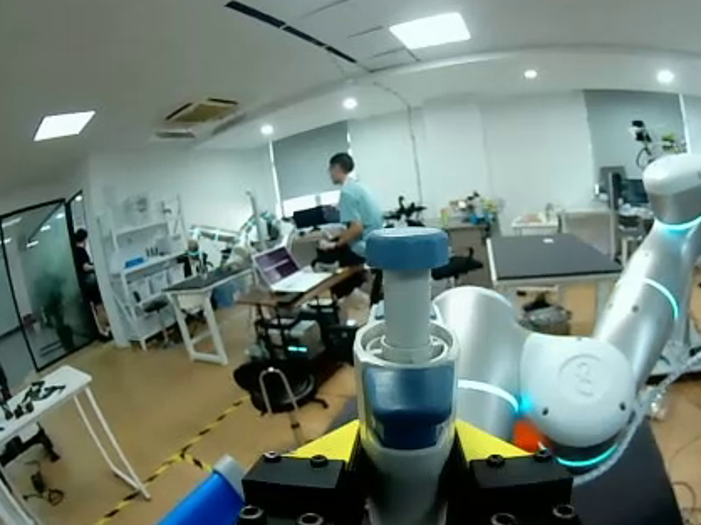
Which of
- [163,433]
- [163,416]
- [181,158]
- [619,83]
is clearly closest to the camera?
[163,433]

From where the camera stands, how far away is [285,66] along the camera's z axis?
3.036m

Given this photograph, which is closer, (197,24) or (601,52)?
(197,24)

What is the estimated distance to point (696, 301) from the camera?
2.201 metres

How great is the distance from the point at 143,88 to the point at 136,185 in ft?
6.527

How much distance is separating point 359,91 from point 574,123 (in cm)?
298.6

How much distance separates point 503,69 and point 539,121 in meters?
1.298

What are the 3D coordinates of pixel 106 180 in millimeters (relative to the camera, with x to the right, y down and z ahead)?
(-3217, -1112, 3758)

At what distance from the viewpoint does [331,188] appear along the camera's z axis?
607.9 centimetres

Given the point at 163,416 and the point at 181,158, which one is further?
the point at 181,158

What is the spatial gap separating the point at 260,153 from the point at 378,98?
286.6cm

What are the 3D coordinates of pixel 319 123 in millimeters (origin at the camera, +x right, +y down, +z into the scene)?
(-566, -2306, 5593)

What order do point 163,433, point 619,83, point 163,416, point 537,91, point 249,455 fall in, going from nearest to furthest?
1. point 249,455
2. point 163,433
3. point 163,416
4. point 619,83
5. point 537,91

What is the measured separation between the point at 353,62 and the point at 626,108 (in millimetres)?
3875

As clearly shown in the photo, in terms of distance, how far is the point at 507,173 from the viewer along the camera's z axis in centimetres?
457.0

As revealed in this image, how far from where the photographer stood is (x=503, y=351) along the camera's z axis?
278 millimetres

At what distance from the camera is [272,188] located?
6.676 m

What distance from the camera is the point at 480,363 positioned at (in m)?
0.270

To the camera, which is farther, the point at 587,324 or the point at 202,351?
the point at 202,351

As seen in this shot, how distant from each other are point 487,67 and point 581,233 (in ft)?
8.718

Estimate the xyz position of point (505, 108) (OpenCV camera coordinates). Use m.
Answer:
(2.104, -2.243, 4.365)

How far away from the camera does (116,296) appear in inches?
154.12

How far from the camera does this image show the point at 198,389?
2634 mm
